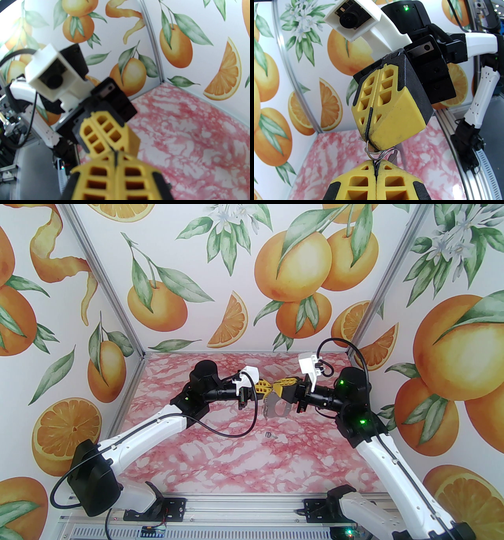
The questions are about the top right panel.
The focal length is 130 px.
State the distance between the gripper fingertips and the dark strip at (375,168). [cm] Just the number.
1.6

